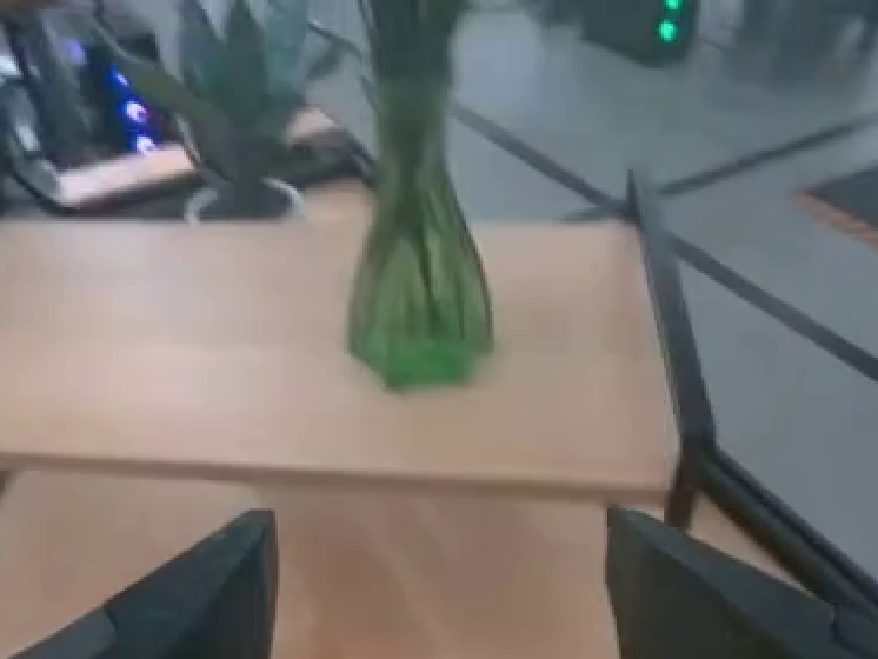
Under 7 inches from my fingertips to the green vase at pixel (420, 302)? no
